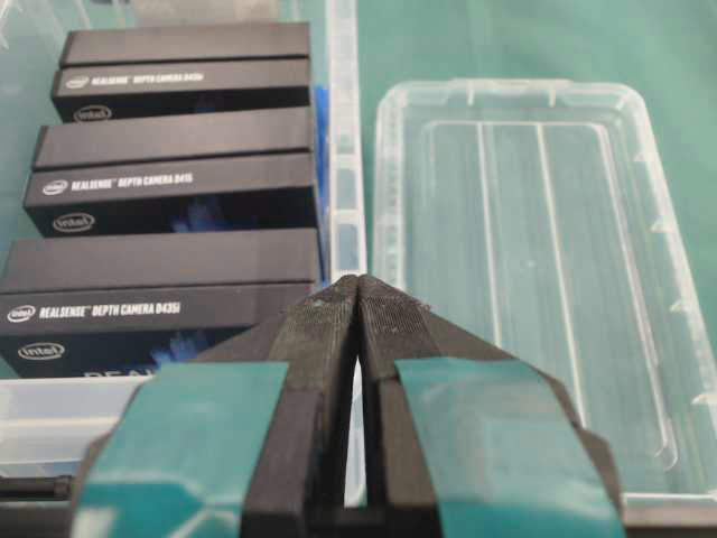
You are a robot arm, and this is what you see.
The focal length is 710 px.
closer one? the point at (412, 280) / the point at (189, 298)
=> The point at (189, 298)
Give me the range from the camera to the point at (158, 196). Use centimeters.
=> ~35.4 cm
Verify: the point at (314, 167) has smaller depth from the camera than the point at (175, 31). Yes or no?
=> Yes
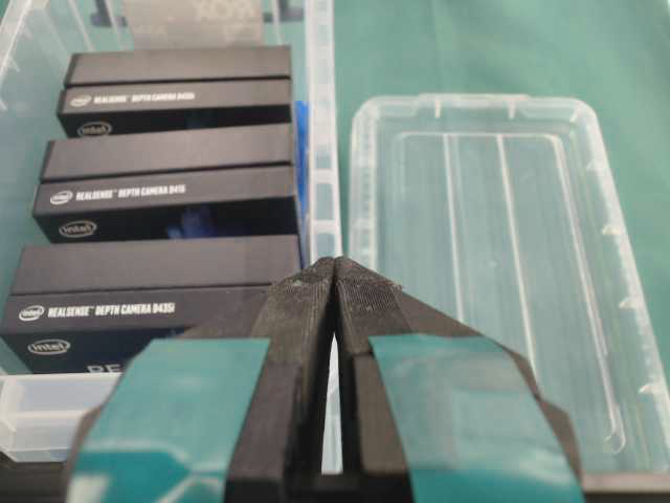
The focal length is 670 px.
closer one? the point at (404, 83) / the point at (29, 346)
=> The point at (29, 346)
Give me the range from the camera to the point at (468, 26). Use centimeters.
=> ~63.8 cm
Verify: the point at (583, 56) has smaller depth from the camera than the point at (116, 223). Yes or no?
=> No
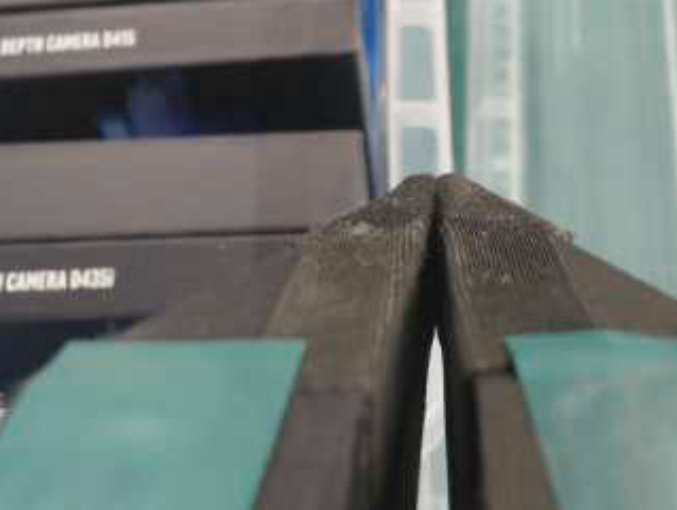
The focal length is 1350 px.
closer one? the point at (226, 168) / the point at (586, 103)
=> The point at (226, 168)
Give me the range from the camera to the point at (60, 226). Use centimeters.
=> ~34.3 cm
Verify: the point at (128, 130) has smaller depth from the camera than the point at (226, 243). Yes or no?
=> No
